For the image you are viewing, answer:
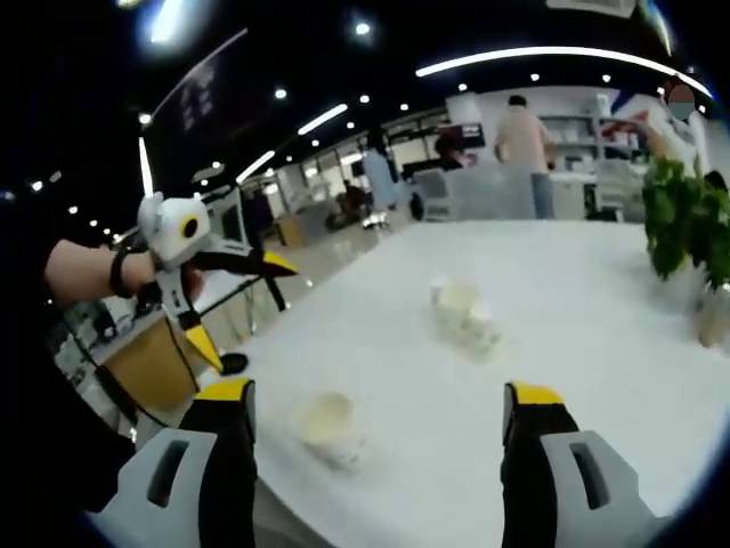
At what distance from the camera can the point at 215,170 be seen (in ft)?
13.224

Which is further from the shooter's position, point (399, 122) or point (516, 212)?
point (399, 122)

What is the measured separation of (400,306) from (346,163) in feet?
17.361

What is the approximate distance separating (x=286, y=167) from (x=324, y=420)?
581.2 centimetres

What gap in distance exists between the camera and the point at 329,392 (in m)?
0.377

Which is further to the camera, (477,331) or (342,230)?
(342,230)

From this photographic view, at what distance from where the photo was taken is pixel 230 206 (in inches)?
23.73

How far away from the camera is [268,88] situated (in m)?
2.544

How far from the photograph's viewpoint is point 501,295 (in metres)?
0.496

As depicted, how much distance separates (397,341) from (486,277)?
0.302 metres

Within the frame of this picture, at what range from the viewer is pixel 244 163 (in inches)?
187.61

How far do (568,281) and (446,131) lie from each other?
106.92 inches

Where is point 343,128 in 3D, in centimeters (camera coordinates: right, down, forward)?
(-75.4, -339.8, 471.4)

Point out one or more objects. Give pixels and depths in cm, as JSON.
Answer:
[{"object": "single paper cup", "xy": [330, 426], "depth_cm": 21.0}]

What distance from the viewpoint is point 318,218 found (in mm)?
4985

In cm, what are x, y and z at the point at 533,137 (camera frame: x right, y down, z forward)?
(144.4, -130.2, 161.6)

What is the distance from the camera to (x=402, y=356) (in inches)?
16.37

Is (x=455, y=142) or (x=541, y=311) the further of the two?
(x=455, y=142)
